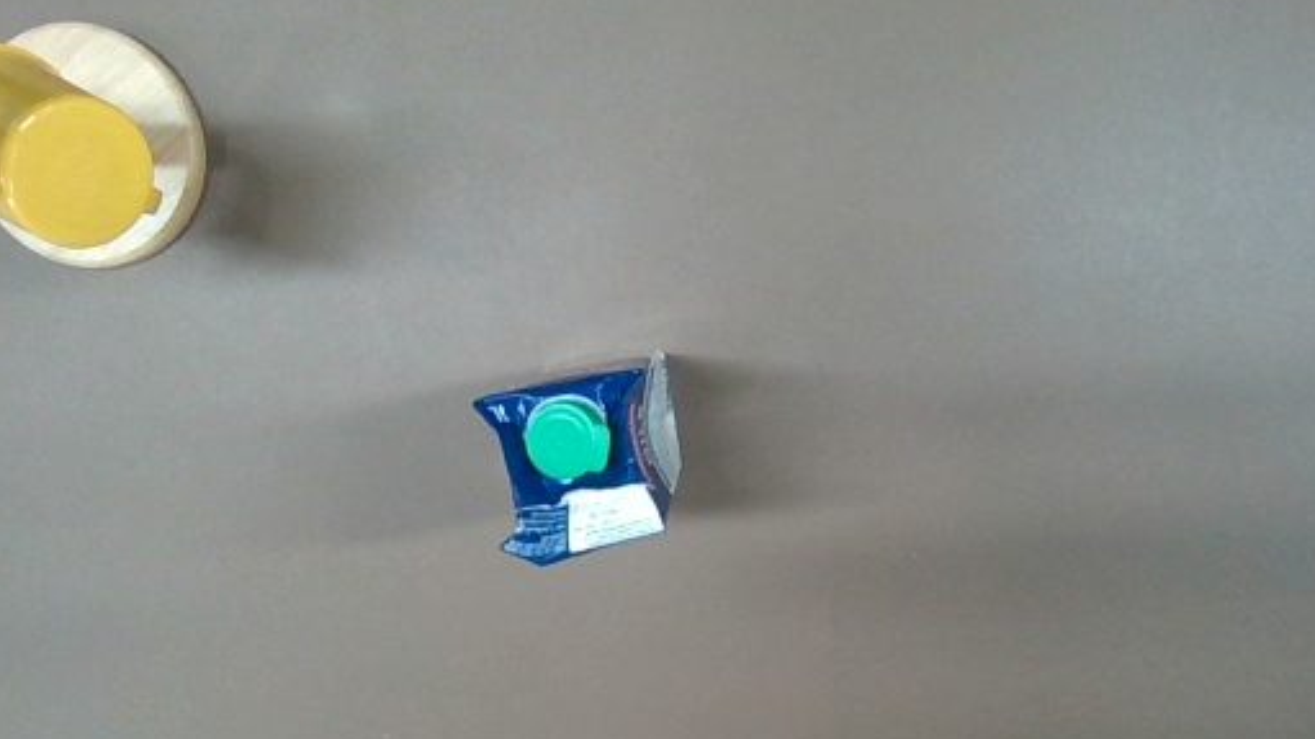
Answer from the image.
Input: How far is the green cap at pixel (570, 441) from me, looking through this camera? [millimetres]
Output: 392 millimetres.
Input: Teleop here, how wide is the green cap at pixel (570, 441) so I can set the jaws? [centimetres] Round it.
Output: 3 centimetres.
